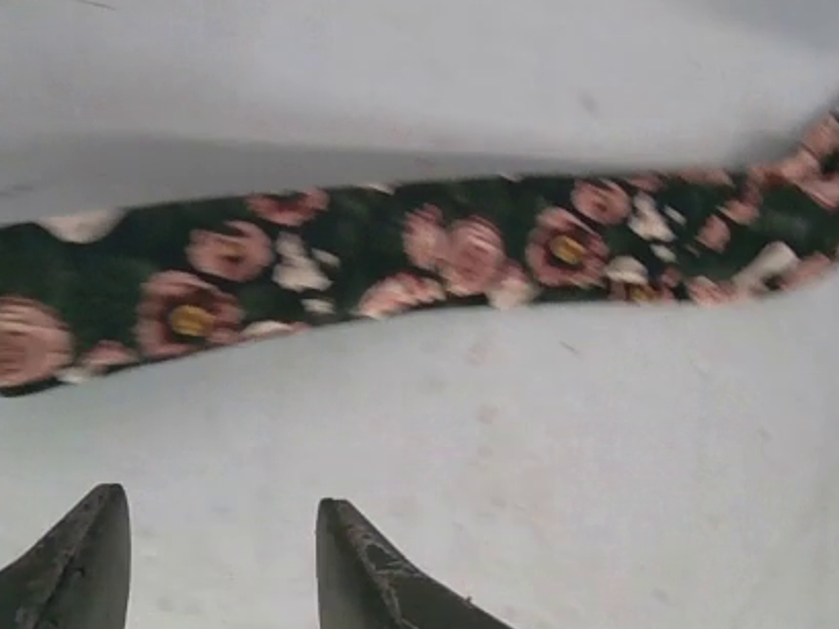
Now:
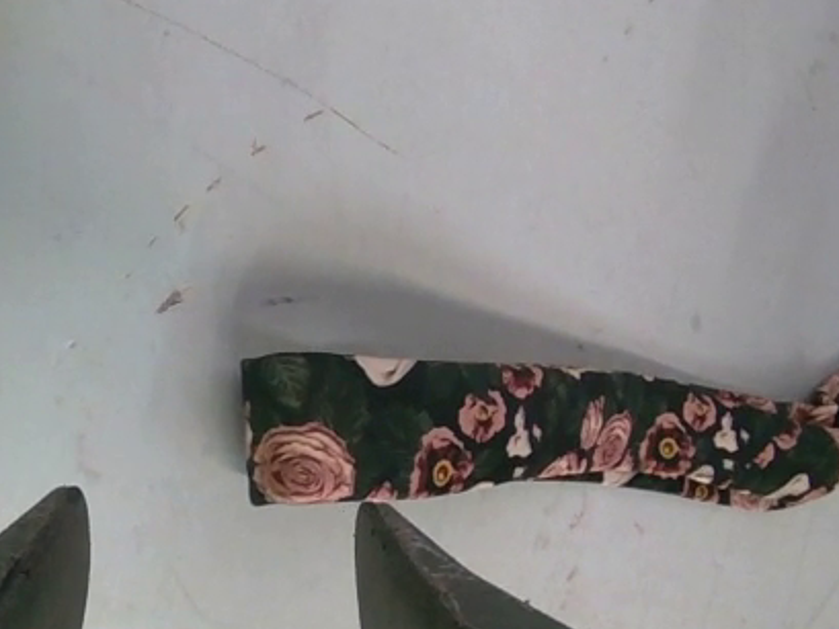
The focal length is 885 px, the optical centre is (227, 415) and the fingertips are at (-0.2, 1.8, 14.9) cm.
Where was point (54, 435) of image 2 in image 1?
out of view
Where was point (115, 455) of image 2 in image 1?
out of view
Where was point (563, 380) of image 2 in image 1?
[360, 197]
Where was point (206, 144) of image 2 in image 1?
out of view
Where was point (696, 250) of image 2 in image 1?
[564, 22]
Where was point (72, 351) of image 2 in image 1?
out of view
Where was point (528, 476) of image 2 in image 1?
[350, 310]
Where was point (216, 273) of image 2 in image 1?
out of view
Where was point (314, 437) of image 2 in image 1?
[9, 310]
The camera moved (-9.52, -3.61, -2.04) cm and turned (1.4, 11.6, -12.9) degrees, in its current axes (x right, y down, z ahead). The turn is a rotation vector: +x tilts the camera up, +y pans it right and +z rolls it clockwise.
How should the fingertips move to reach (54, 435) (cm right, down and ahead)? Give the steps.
Same point in image 1: out of view, so can't triangulate
Depth by eye: about 19.7 cm
Right of the camera = (x - centre x) * depth / focal length = (54 - 227) * 19.7 / 885 = -3.9 cm
Down from the camera = (y - centre y) * depth / focal length = (435 - 415) * 19.7 / 885 = 0.4 cm
Offset = (right, down, depth) - fingertips = (-3.9, 0.4, 19.7) - (-0.2, 1.8, 14.9) = (-3.7, -1.4, 4.8) cm
Is that point where the fingertips would close? no
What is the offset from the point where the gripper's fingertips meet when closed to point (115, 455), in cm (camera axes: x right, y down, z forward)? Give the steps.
Same point in image 1: out of view, so can't triangulate
Depth by eye: about 20.5 cm
Right of the camera = (x - centre x) * depth / focal length = (115 - 227) * 20.5 / 885 = -2.6 cm
Down from the camera = (y - centre y) * depth / focal length = (455 - 415) * 20.5 / 885 = 0.9 cm
Offset = (right, down, depth) - fingertips = (-2.6, 0.9, 20.5) - (-0.2, 1.8, 14.9) = (-2.4, -0.9, 5.6) cm
Is that point where the fingertips would close? no
